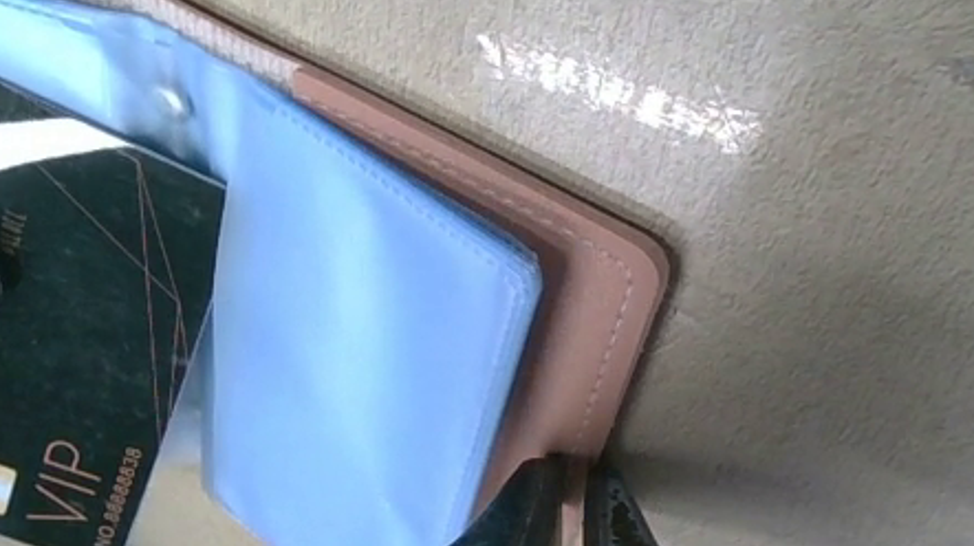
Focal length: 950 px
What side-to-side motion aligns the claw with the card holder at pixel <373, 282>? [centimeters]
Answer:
It's 2.8cm to the left.
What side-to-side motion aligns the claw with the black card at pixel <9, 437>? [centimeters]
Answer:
It's 10.1cm to the left.
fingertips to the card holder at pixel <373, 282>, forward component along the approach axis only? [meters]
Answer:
The card holder at pixel <373, 282>: 0.016m.
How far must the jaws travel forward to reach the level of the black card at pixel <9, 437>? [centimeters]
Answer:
Roughly 1.7cm.
